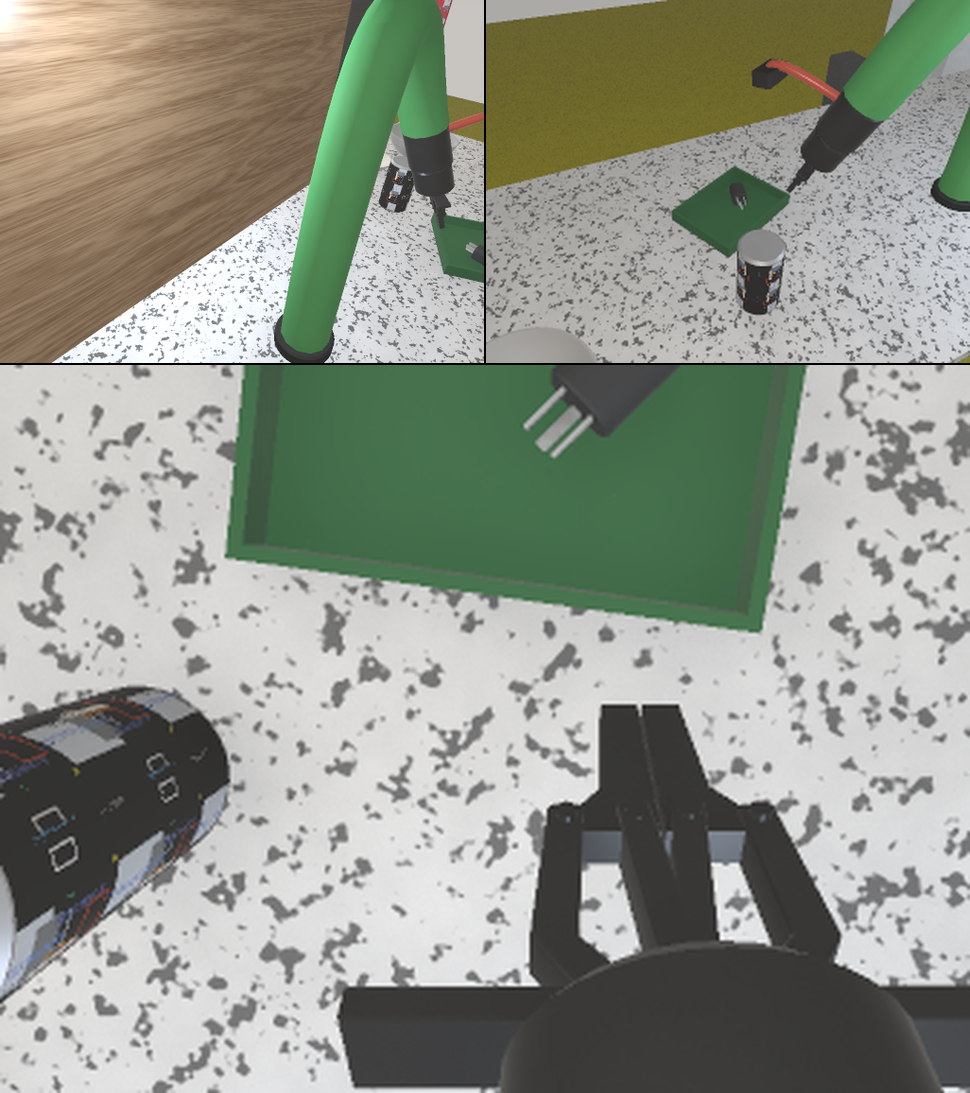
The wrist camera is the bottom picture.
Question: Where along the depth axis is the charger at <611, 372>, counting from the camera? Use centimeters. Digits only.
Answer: 22.1

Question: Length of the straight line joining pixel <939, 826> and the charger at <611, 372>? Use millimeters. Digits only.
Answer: 203

